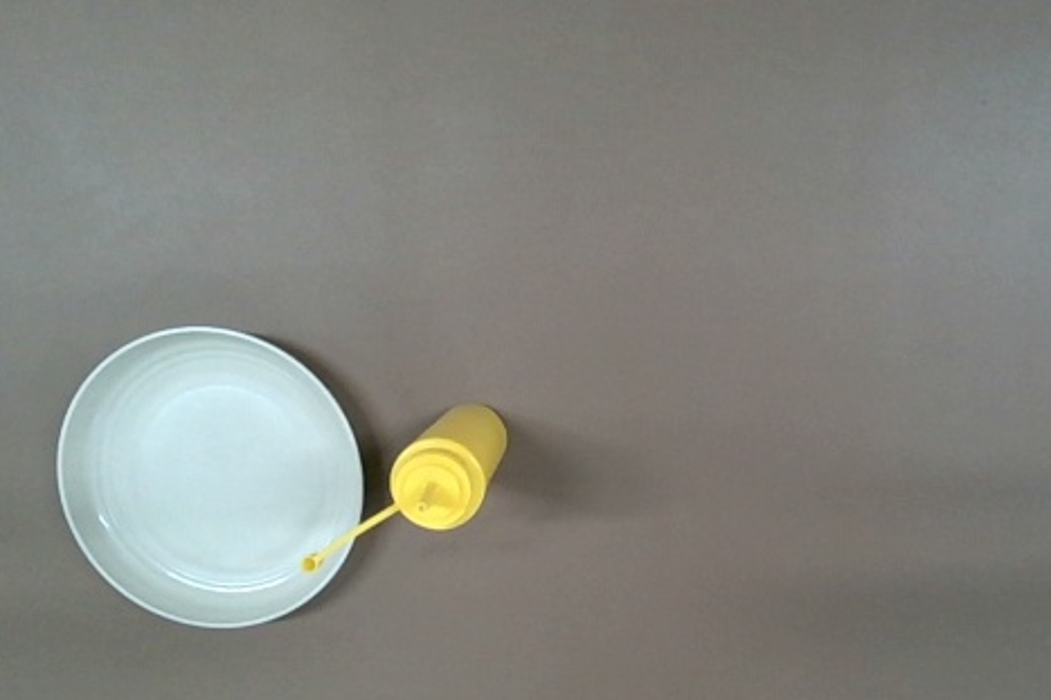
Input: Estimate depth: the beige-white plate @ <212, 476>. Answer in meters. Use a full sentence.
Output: The image puts the beige-white plate @ <212, 476> at a depth of 0.578 m.
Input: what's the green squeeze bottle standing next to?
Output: the squeeze bottle is actually yellow, and it's standing next to a plate.
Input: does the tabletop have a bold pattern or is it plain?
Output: plain, no bold pattern
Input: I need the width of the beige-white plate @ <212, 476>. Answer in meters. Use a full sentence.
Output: The real width of the beige-white plate @ <212, 476> is roughly 0.199 m.
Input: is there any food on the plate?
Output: no, it's empty
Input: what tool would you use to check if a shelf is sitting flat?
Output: a spirit level
